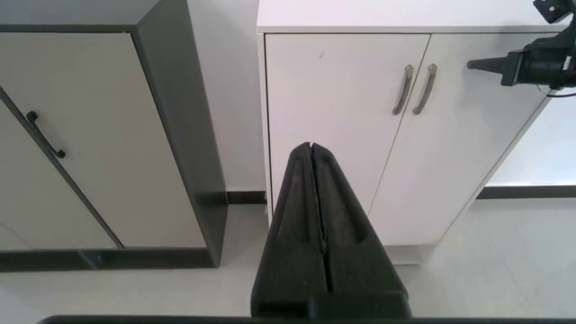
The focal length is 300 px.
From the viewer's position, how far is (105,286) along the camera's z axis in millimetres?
887

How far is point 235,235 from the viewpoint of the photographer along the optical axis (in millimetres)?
1007

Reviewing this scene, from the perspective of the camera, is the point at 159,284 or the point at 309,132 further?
the point at 159,284

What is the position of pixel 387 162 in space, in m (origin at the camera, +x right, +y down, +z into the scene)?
(0.207, -0.008, 0.600)

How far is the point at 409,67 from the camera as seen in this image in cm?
44.4

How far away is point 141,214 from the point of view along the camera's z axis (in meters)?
0.698

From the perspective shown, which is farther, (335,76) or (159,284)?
(159,284)

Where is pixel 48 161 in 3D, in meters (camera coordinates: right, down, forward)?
(-0.455, -0.009, 0.566)

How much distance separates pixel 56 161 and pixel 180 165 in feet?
0.772

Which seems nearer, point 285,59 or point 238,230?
point 285,59

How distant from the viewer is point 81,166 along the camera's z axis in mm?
578

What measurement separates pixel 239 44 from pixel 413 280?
84.5cm

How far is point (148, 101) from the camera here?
0.468 meters

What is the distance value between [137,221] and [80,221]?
136mm

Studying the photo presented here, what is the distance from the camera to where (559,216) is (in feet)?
3.527

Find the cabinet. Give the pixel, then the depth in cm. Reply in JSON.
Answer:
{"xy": [342, 117], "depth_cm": 51.1}

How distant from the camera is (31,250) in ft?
2.675

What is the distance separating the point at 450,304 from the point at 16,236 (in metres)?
1.209
